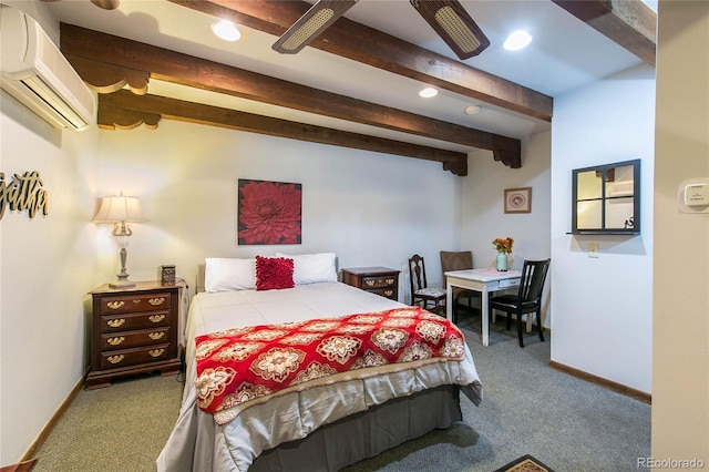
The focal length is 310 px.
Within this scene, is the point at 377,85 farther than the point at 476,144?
No

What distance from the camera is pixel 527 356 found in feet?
10.5

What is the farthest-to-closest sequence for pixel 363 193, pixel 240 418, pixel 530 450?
pixel 363 193 → pixel 530 450 → pixel 240 418

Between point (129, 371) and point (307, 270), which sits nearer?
point (129, 371)

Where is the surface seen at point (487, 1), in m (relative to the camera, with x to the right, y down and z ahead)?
(0.74, -1.29, 1.72)

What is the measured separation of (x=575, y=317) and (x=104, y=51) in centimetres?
421

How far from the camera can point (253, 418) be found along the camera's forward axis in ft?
4.56

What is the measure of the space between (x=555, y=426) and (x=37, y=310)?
10.8 ft

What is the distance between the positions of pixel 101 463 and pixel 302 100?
2.81 m

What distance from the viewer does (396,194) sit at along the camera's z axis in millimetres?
4664

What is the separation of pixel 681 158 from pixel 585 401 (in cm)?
208

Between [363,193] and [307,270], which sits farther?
[363,193]

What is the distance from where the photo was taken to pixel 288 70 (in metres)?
2.49

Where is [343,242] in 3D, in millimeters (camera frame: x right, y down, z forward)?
(-143, 83, 4238)

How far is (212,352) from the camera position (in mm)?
1524

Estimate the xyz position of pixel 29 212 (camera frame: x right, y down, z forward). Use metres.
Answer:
(-1.78, -0.13, 1.70)

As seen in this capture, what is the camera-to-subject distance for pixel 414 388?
5.89 feet

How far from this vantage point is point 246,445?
1324 mm

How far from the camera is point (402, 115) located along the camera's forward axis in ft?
11.0

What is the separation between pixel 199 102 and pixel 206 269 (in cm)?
169

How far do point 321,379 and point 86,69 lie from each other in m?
2.49

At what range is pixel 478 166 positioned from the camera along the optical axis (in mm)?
4941

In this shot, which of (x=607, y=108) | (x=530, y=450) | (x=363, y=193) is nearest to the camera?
(x=530, y=450)
